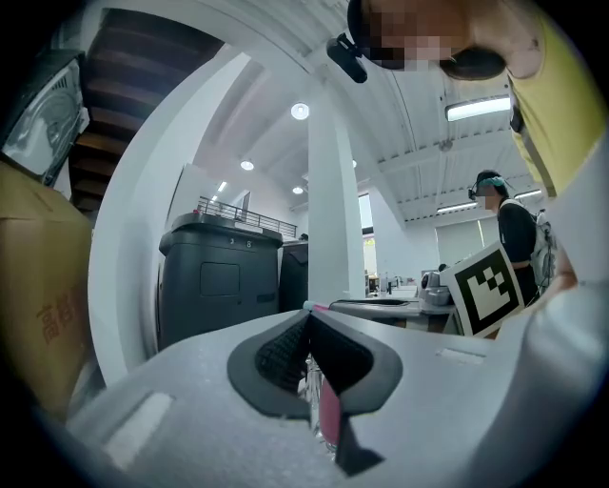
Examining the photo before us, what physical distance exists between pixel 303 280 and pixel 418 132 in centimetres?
239.8

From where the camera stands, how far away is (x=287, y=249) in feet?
3.39

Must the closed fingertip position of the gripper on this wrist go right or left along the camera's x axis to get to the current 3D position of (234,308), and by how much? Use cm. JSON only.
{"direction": "left", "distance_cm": 29.3}

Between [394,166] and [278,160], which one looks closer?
[394,166]

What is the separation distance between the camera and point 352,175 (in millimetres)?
820

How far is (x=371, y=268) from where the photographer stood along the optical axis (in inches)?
199.62

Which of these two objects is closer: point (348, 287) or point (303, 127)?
point (348, 287)

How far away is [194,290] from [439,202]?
472.8 centimetres

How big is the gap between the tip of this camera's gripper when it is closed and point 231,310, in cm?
53.1

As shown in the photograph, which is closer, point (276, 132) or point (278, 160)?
point (276, 132)

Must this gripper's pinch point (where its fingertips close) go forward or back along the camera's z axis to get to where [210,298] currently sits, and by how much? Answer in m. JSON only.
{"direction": "forward", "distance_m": 0.332}

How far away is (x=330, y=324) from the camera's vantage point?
0.08m

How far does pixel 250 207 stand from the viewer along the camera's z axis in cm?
580.3

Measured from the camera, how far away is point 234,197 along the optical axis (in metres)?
5.48

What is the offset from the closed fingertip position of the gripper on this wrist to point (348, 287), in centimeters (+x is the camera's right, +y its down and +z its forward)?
(17.1, 14.2, 47.8)

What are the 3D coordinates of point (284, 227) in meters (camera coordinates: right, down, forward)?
(-1.131, -0.721, 7.019)

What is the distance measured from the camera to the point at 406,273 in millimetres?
4503

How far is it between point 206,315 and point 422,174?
11.769 feet

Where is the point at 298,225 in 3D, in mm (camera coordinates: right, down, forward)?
(-461, -882, 7629)

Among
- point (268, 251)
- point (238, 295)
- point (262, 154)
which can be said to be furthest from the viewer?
point (262, 154)

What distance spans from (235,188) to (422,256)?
7.68 meters

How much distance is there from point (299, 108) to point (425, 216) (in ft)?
17.40

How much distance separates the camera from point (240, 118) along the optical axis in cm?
342.9

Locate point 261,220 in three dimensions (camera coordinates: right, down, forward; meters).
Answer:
(-2.020, -0.939, 6.149)

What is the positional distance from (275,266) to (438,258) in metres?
5.78

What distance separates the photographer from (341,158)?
2.409ft

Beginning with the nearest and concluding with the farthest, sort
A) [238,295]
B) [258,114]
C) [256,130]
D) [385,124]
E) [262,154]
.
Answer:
[238,295] → [385,124] → [258,114] → [256,130] → [262,154]
